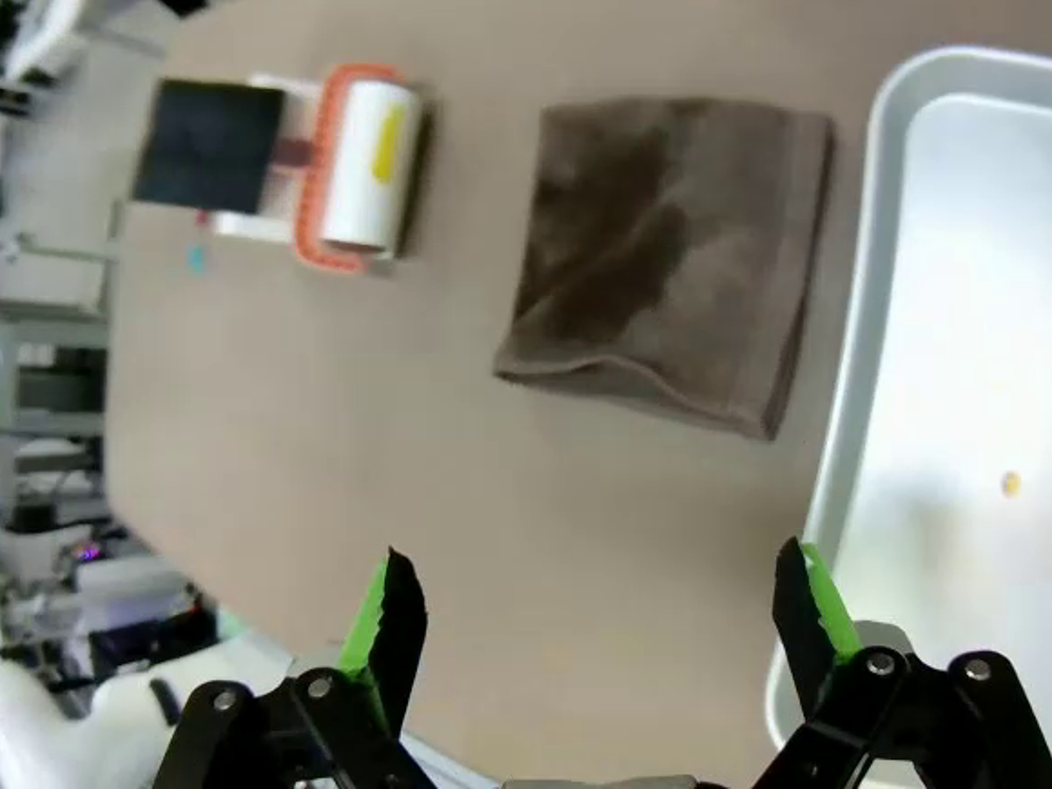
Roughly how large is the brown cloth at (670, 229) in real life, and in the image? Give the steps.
Real size: about 16.2 cm
Edge pixels: (637, 402), (696, 99)
Size in pixels = sqrt((696 - 637)^2 + (402 - 99)^2) = 309 px
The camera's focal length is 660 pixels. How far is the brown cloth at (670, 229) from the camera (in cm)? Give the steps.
Distance from the camera = focal length * real size / size in pixels = 660 * 16.2 / 309 = 34.6 cm
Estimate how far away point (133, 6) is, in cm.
227.1
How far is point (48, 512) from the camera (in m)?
1.610
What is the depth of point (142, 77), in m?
2.380
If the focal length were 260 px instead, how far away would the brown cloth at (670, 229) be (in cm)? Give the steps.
Distance from the camera = focal length * real size / size in pixels = 260 * 16.2 / 309 = 13.6 cm
